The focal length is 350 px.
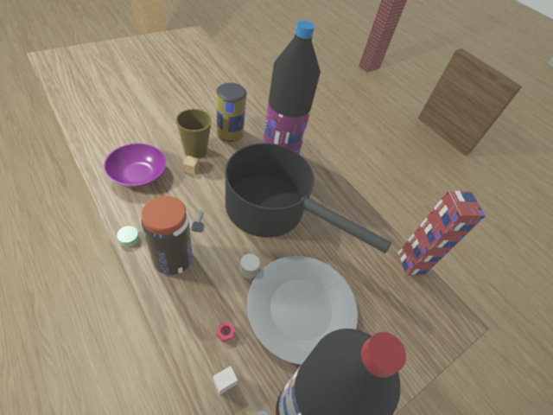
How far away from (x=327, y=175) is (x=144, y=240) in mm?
421

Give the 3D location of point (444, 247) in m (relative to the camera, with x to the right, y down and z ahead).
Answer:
(0.288, 0.069, 0.600)

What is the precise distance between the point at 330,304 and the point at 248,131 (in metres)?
0.469

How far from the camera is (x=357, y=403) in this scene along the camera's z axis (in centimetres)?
28.9

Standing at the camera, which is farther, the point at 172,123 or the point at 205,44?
the point at 205,44

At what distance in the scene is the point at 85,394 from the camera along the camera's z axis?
1107 millimetres

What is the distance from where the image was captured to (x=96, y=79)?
0.912 metres

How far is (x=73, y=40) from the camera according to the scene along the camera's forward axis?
7.500 feet

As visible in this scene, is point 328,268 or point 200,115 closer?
point 328,268

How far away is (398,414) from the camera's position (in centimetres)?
119.5

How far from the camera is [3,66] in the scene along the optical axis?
2029 millimetres

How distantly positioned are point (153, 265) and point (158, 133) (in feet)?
1.143

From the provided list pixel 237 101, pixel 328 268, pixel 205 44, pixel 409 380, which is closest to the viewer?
pixel 409 380

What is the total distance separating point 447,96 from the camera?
6.752 feet

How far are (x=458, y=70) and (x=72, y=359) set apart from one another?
7.400 ft

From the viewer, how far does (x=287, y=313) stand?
59.4 cm

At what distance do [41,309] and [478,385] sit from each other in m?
1.610

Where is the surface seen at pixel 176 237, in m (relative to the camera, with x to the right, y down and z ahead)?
(-0.149, 0.045, 0.523)

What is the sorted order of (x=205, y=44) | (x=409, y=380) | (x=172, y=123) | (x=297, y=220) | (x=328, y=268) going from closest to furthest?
(x=409, y=380) → (x=328, y=268) → (x=297, y=220) → (x=172, y=123) → (x=205, y=44)

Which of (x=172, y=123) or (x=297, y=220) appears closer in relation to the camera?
(x=297, y=220)

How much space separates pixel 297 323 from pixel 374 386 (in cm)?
31.2

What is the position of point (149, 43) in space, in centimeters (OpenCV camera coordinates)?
(-38.2, -49.1, 104.8)

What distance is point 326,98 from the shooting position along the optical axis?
2.278 meters
